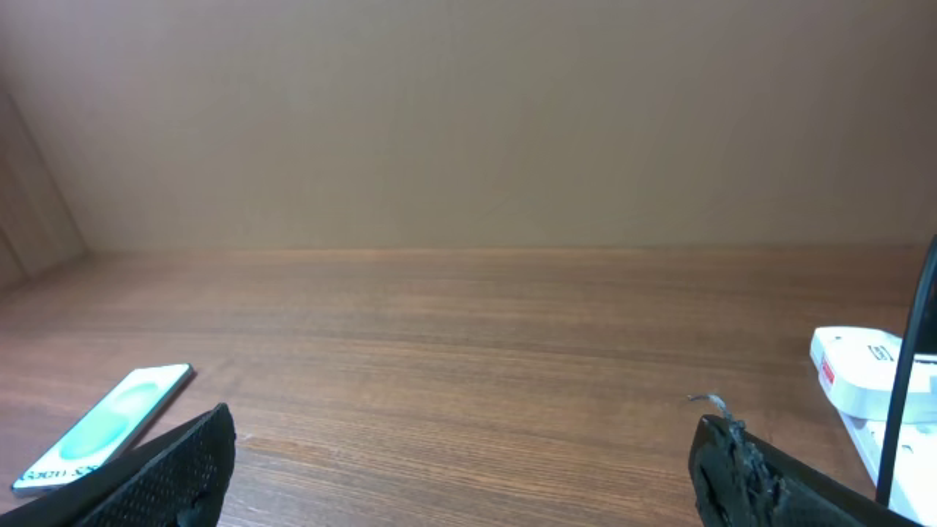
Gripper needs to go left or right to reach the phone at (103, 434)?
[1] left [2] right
1
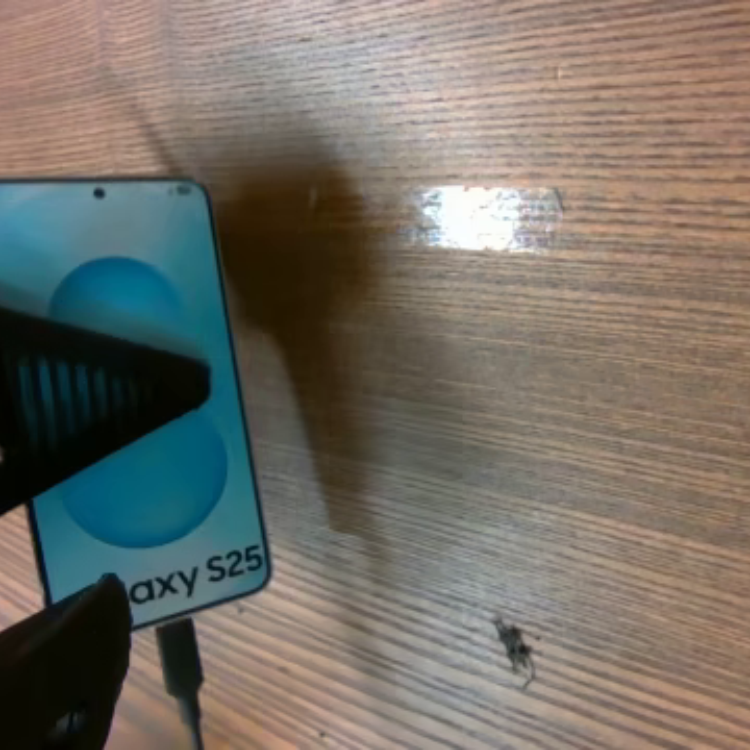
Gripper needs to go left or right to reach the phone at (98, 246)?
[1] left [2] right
1
